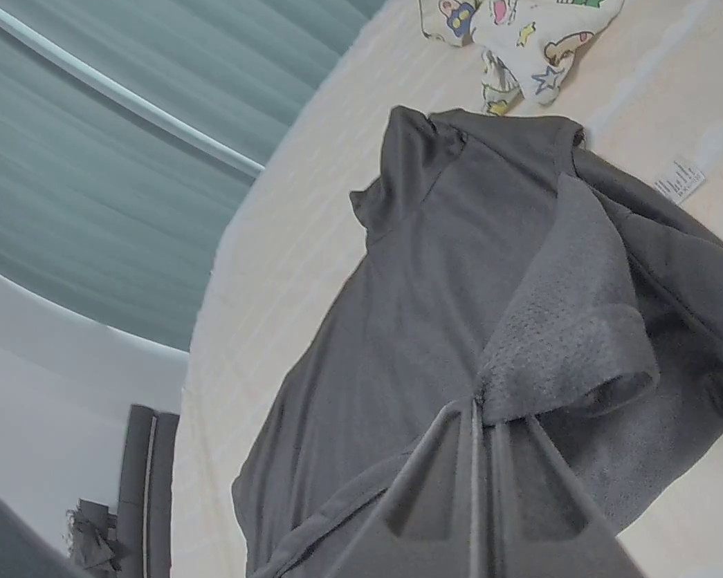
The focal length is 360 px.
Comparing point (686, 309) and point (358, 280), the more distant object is point (358, 280).
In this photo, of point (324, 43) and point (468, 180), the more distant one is point (324, 43).
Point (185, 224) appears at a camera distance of 1.93 m.
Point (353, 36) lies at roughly 1.35 m from the camera.
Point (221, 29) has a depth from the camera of 1.28 m.
